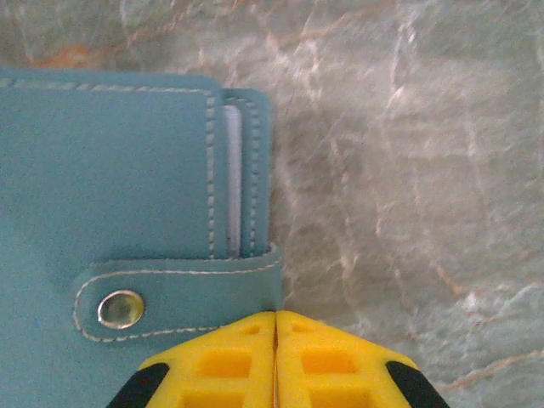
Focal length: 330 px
Taking x to grow rightward, would the offset dx = x_centre - x_object for the metal stud be negative or positive?
Positive
If the image were flipped top to bottom before planning, on which side, left or right, would the metal stud appear?
Left
